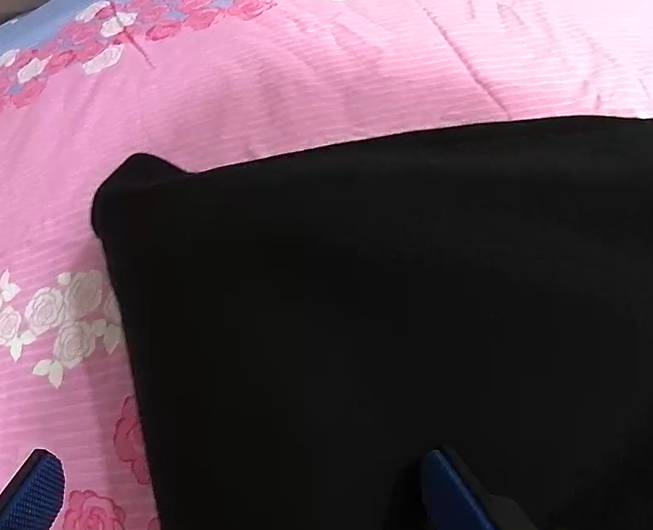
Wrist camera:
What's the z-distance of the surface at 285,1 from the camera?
302 millimetres.
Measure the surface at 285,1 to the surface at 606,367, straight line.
It's about 311 millimetres.
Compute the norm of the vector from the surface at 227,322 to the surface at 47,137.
Straight line: 225 millimetres.
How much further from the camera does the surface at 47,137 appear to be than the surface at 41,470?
182 millimetres.
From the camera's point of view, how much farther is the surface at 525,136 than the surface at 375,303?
The surface at 525,136 sits 38 millimetres further back.
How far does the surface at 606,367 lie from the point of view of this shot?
Looks like 135 millimetres.
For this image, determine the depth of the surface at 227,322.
About 149 millimetres from the camera.
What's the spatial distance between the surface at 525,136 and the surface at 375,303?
Approximately 110 millimetres.
